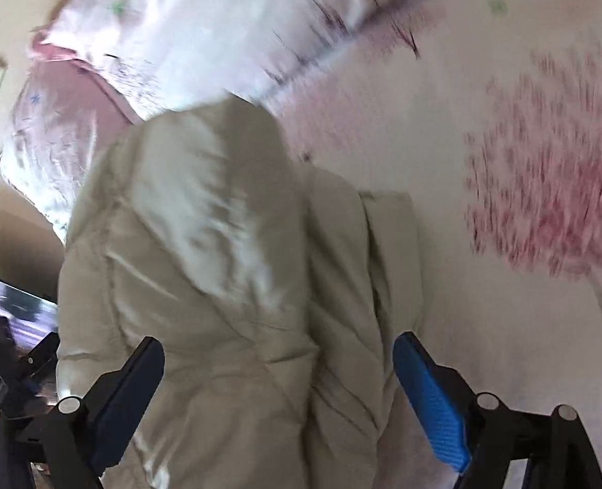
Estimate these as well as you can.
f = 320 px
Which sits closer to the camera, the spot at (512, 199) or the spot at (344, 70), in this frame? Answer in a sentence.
For the spot at (512, 199) versus the spot at (344, 70), closer to the camera is the spot at (512, 199).
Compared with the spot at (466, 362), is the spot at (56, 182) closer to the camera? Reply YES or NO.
NO.
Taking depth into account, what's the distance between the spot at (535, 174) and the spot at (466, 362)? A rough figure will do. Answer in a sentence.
distance from the spot at (535, 174) to the spot at (466, 362) is roughly 11 cm
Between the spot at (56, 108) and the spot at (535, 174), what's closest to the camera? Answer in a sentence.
Comparing how far the spot at (56, 108) and the spot at (535, 174) are from the camera, the nearer is the spot at (535, 174).
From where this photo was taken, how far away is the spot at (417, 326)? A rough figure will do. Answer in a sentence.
In camera coordinates, the spot at (417, 326) has a depth of 16 cm.
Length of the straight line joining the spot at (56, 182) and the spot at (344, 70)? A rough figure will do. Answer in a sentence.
The spot at (56, 182) and the spot at (344, 70) sit about 58 cm from each other.
